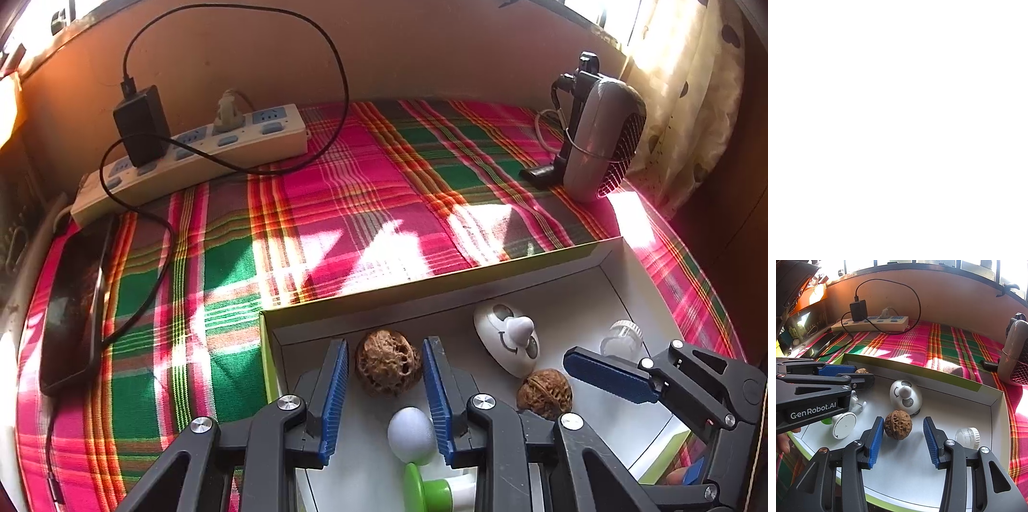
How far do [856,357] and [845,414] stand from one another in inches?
3.71

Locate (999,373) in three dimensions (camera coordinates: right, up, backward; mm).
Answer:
(188, 25, -173)

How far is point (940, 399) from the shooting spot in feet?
0.493

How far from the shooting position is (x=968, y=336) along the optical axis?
30.2 cm

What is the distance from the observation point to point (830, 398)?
0.072m

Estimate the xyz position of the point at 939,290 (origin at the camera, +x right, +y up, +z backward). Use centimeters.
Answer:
(11.6, 30.2, -27.4)

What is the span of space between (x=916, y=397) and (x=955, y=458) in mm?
85

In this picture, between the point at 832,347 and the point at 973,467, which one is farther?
the point at 832,347

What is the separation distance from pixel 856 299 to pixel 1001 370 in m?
0.419

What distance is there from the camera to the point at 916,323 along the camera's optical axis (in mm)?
332

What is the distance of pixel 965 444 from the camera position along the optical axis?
0.092m

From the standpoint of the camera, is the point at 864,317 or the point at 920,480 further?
the point at 864,317

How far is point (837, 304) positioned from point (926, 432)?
22.41 inches

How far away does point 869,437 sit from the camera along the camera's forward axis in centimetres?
8.3

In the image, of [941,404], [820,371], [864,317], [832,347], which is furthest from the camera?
[864,317]

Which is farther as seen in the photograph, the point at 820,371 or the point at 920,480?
the point at 820,371

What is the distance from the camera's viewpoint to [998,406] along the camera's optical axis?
117 mm

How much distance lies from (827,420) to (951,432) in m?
0.142

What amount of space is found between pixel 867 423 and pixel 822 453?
74 millimetres

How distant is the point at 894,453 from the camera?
109mm

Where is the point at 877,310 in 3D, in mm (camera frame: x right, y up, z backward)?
(-93, 286, -376)

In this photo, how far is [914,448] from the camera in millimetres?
112

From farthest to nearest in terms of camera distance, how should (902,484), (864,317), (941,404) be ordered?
(864,317) → (941,404) → (902,484)
